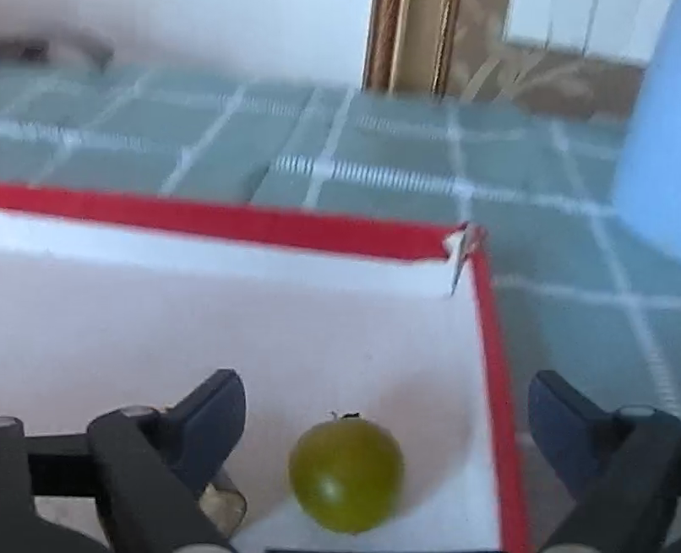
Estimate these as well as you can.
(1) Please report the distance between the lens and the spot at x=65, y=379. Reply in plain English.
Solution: It's 228 millimeters away.
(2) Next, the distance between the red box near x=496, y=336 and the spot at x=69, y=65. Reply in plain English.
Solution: About 511 millimeters, straight-line.
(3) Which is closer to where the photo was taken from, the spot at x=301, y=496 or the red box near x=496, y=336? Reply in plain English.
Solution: The spot at x=301, y=496 sits closer.
